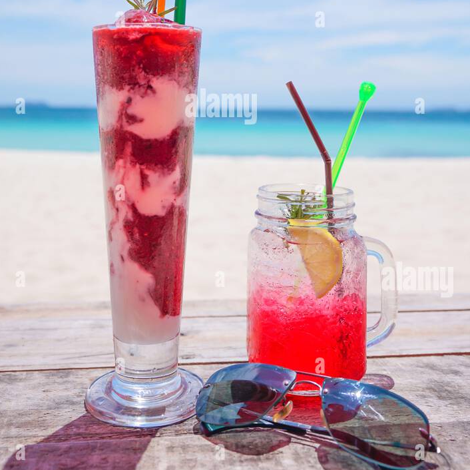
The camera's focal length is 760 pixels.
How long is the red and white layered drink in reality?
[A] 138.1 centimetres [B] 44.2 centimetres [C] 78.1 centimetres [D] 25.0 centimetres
[D]
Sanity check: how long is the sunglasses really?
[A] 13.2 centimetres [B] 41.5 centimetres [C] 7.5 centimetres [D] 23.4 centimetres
[A]
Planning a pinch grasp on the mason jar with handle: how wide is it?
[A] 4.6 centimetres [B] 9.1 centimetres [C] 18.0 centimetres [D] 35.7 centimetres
[B]
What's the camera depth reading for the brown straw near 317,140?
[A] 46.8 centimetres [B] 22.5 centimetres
[A]
